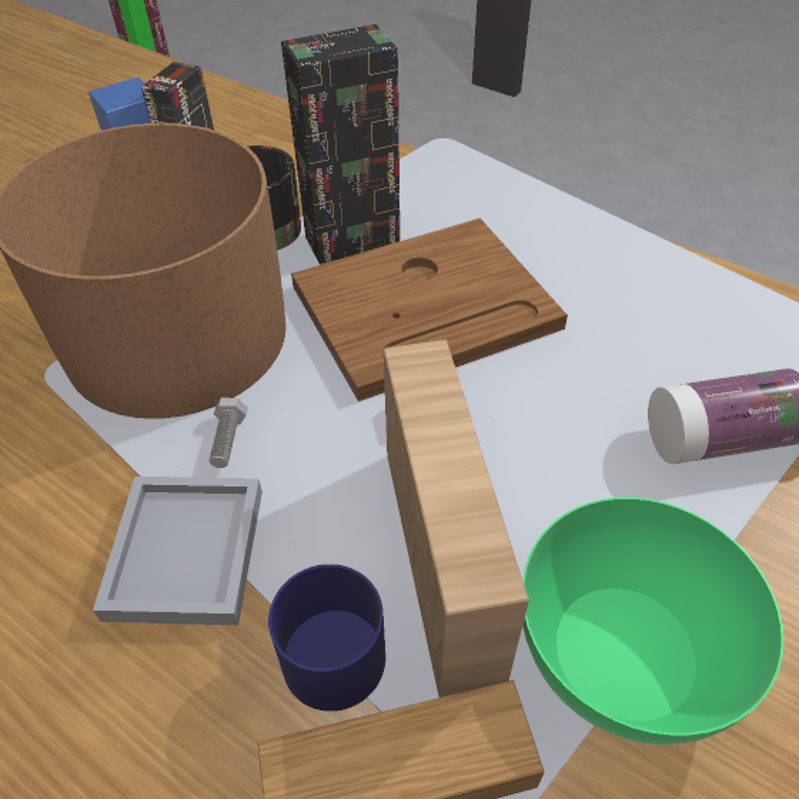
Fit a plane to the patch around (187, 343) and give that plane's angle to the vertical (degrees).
1°
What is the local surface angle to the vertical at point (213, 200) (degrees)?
1°
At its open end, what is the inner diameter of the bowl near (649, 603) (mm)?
117 mm
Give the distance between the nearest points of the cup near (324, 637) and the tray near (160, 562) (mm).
29 mm
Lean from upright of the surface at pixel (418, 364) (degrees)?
90°
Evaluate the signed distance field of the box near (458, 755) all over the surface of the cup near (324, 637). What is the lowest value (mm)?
14 mm
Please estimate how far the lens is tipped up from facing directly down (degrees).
41°
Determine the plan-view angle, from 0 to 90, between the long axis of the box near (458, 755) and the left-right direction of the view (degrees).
13°
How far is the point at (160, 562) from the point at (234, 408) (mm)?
110 mm
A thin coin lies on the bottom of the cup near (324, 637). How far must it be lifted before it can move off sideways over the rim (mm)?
48 mm
